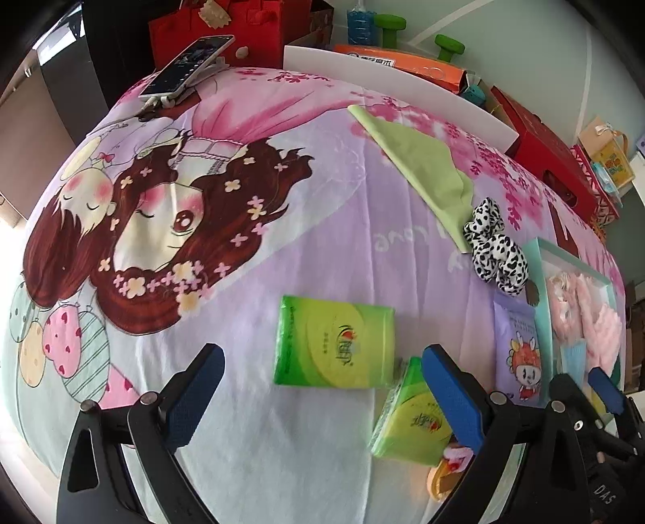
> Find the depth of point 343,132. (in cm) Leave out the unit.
22.2
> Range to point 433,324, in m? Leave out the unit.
0.161
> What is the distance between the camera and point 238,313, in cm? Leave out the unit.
14.6
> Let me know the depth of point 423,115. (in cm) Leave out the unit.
27.1
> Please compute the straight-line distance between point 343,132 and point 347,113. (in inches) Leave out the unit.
1.7
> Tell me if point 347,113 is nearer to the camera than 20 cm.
no
